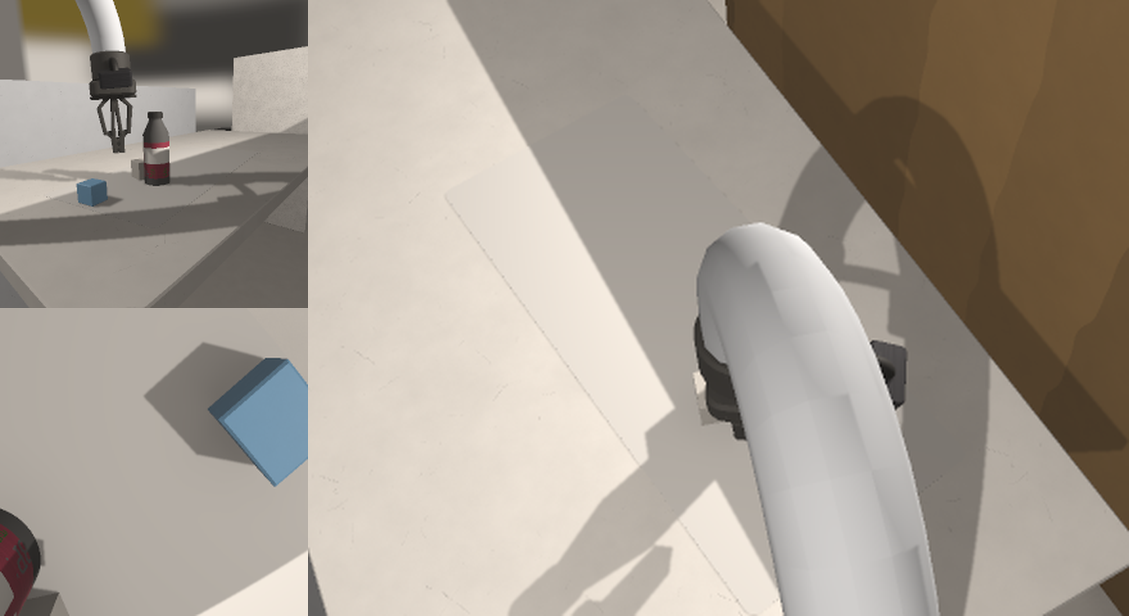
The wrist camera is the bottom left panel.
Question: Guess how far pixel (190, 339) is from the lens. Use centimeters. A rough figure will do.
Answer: 18 centimeters.

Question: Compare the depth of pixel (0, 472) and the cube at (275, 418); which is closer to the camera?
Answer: The cube at (275, 418).

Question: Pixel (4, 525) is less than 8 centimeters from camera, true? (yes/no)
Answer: No.

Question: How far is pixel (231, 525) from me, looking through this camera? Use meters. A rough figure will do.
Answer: 0.20 meters.

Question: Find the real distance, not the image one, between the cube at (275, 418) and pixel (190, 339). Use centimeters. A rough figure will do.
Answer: 5 centimeters.

